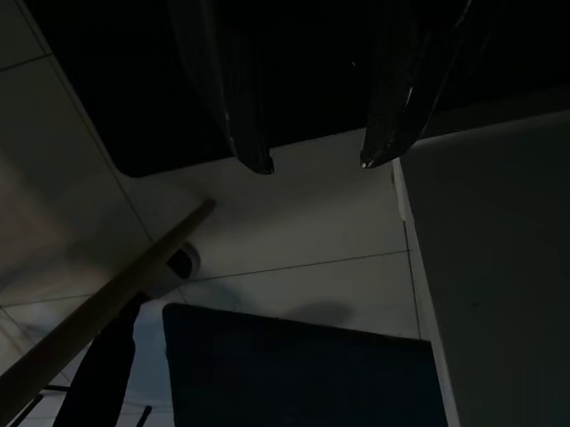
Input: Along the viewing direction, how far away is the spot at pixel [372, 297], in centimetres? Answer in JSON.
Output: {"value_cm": 97.2}
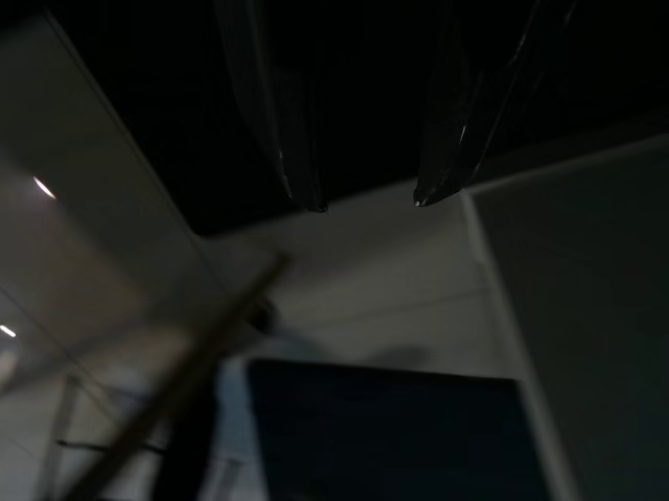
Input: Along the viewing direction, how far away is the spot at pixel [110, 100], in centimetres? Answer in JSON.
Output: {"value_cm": 74.5}
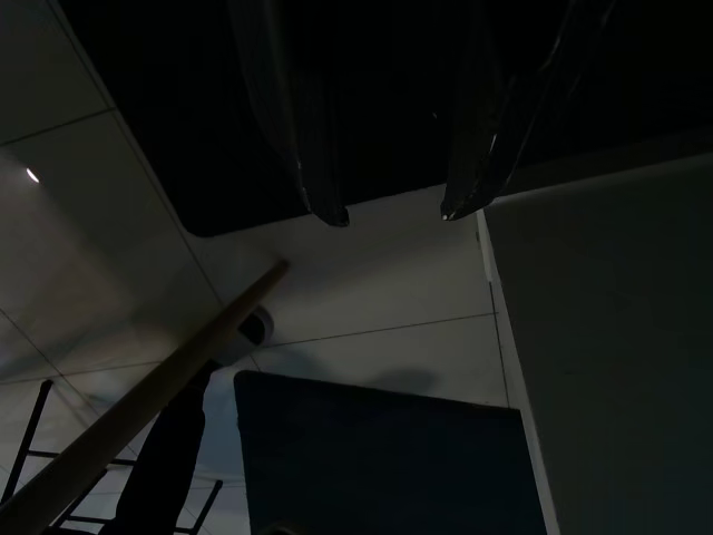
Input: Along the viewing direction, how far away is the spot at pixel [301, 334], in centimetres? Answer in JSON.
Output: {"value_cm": 97.4}
